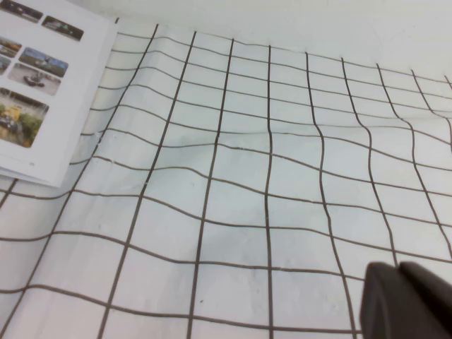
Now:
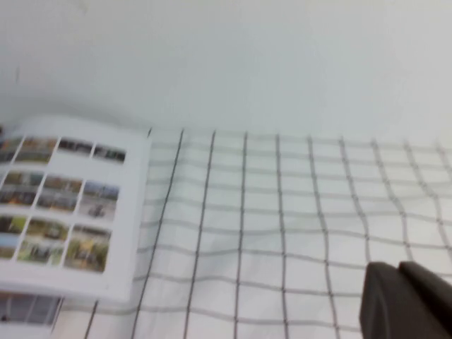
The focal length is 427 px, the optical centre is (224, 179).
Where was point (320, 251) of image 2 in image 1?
[314, 157]
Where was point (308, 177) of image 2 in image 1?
[303, 87]
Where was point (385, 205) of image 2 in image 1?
[391, 123]
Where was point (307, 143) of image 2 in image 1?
[304, 57]
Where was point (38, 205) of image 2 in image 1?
out of view
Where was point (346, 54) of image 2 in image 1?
out of view
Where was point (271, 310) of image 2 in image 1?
[250, 213]
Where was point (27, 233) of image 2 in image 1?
out of view
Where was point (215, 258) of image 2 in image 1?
[183, 150]
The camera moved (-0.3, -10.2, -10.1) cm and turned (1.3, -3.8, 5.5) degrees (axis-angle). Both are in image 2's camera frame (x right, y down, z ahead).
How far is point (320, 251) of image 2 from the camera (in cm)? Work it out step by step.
Match in image 1: (314, 157)
Lens distortion: small
Corrected for the turn = (314, 157) rotated by (-1.3, 3.8, -5.5) degrees = (342, 156)
Parallax in y = 156 - 251 = -95 px
Pixels from centre = 156 - 179 = -23 px
Depth = (focal length * move down - pixels from centre * move ahead) / parallax = (427 * (-10.2) - (-23) * (-10.1)) / (-95) = (-4355.4 - 232.3) / (-95) = -4587.7 / (-95) = 48.3 cm
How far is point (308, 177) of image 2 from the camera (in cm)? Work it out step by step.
Match in image 1: (303, 87)
Lens distortion: small
Corrected for the turn = (303, 87) rotated by (-1.3, 3.8, -5.5) degrees = (323, 87)
Parallax in y = 87 - 177 = -90 px
Pixels from centre = 87 - 179 = -92 px
Depth = (focal length * move down - pixels from centre * move ahead) / parallax = (427 * (-10.2) - (-92) * (-10.1)) / (-90) = (-4355.4 - 929.2) / (-90) = -5284.6 / (-90) = 58.7 cm
